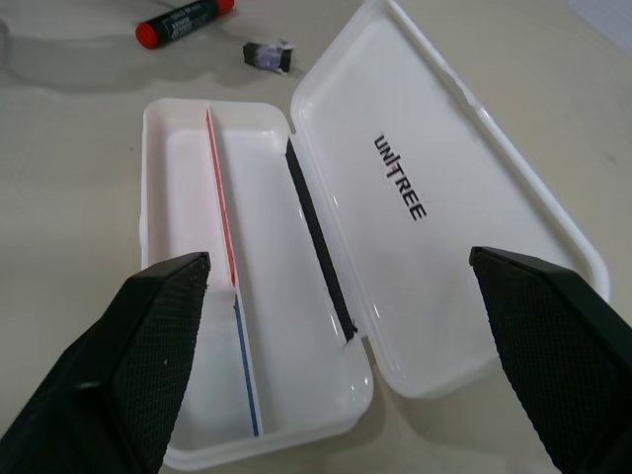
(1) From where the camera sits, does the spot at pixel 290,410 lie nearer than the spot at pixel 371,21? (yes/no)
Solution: Yes
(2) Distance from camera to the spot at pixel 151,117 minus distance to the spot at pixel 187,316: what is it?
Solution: 0.148m
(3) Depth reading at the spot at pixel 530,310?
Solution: 0.076m
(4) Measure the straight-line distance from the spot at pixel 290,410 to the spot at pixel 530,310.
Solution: 0.115m
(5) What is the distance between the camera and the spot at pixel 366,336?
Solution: 0.181m
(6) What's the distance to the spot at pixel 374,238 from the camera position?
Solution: 0.181m
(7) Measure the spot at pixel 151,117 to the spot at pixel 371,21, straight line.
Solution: 0.140m
